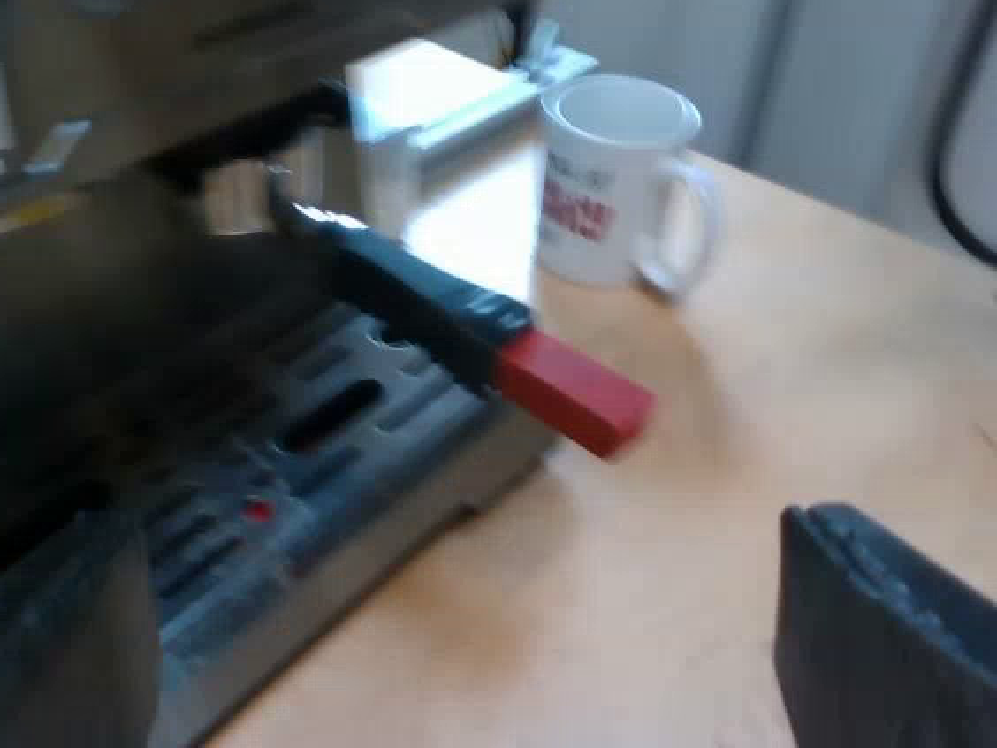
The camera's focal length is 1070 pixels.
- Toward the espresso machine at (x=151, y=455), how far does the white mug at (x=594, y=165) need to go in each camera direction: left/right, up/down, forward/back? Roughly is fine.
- left 19 centimetres, down 14 centimetres, back 14 centimetres
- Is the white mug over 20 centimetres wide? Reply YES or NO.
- NO
